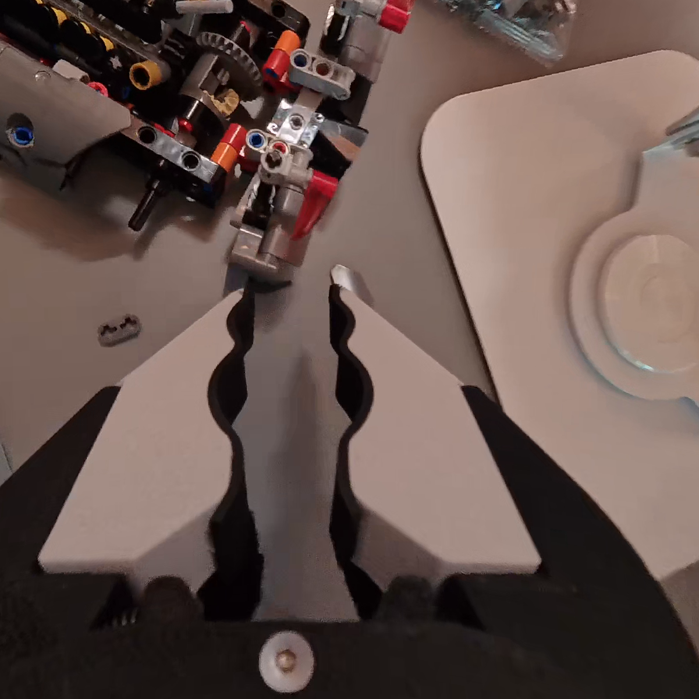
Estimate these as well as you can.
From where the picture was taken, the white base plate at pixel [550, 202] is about 22.1 cm away.
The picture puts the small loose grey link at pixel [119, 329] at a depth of 15.9 cm.
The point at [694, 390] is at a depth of 23.3 cm.
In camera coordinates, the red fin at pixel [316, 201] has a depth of 14.0 cm.
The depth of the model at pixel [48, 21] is 13.0 cm.
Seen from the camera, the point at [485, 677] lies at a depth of 5.1 cm.
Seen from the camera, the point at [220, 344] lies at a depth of 10.2 cm.
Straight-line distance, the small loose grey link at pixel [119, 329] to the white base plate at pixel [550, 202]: 19.1 cm.
